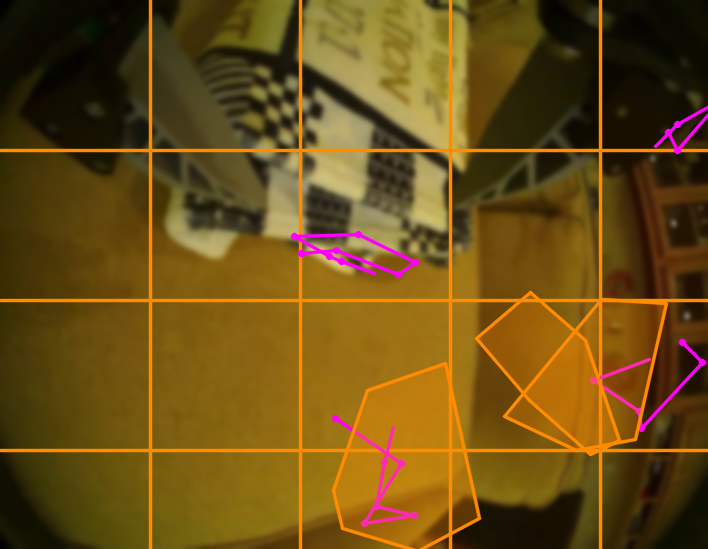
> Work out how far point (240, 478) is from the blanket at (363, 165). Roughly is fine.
25 cm.
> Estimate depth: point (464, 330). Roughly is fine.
43 cm.
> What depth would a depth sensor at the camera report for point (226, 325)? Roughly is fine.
18 cm.
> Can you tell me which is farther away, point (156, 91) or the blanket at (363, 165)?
The blanket at (363, 165).
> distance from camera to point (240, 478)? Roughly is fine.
18 cm.
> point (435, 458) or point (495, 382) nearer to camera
Point (435, 458).
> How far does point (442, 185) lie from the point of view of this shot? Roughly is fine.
25 cm.
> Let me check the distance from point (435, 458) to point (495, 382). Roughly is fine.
20 cm.
